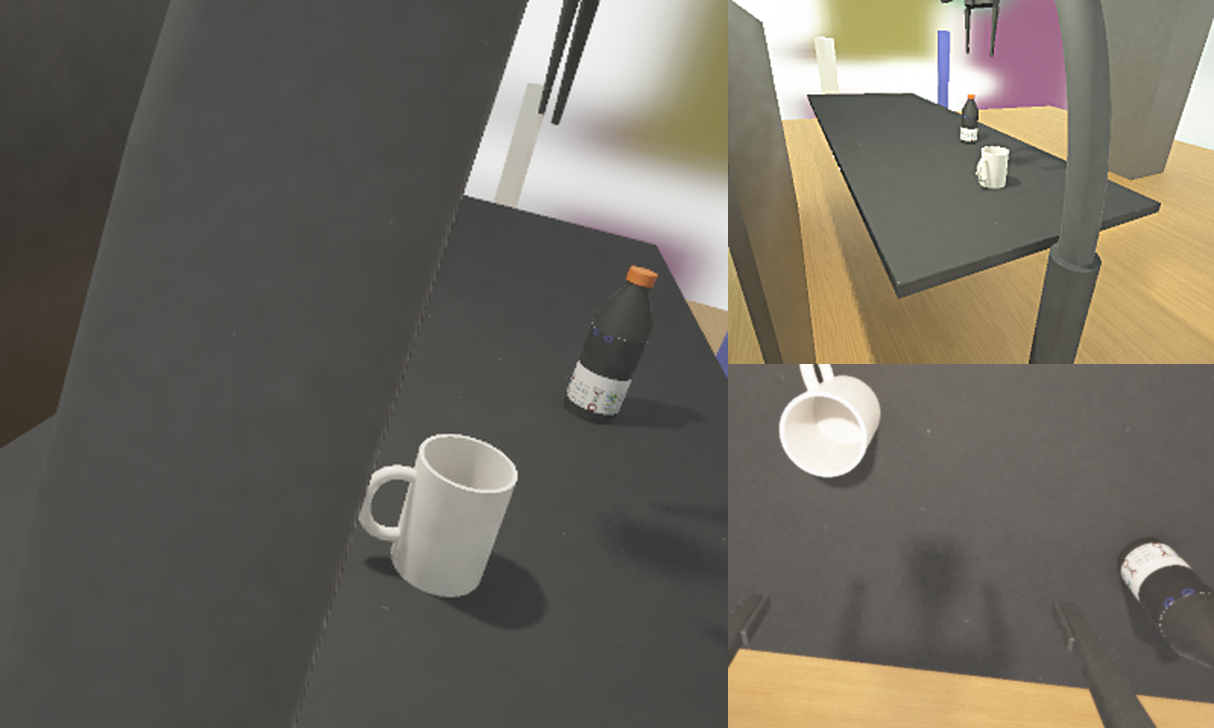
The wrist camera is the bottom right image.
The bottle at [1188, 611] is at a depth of 0.41 m.
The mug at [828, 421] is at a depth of 0.42 m.
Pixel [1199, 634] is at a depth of 0.40 m.
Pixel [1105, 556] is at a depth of 0.53 m.
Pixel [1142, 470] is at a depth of 0.48 m.
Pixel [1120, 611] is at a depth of 0.58 m.
